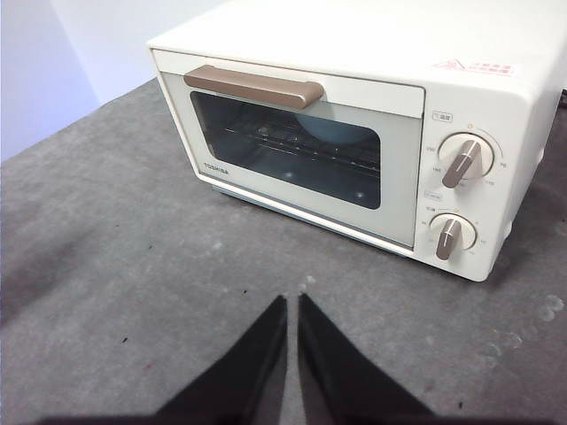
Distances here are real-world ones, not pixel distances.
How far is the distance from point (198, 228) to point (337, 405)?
1.438ft

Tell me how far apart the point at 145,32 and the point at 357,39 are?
665 millimetres

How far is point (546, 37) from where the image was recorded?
278mm

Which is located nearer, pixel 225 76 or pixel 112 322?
pixel 225 76

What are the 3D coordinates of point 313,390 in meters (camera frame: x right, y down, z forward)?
(0.005, 0.041, 0.092)

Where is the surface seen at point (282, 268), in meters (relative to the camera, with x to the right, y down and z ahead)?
(-0.009, 0.061, 0.425)

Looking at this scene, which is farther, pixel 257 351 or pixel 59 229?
pixel 59 229

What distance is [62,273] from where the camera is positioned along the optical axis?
1.529ft

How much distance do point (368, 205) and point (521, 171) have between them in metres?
0.128

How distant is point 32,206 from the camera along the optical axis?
1.888 feet

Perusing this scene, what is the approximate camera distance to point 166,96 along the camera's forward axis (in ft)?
1.436

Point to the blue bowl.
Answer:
(327, 129)

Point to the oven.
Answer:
(355, 134)

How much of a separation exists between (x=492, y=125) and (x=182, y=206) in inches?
15.27

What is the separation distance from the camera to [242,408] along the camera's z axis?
68 millimetres

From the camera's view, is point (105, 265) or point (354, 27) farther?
point (105, 265)

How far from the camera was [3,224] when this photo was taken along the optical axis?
554 mm

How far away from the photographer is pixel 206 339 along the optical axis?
0.374 meters

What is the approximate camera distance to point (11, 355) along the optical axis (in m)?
0.391
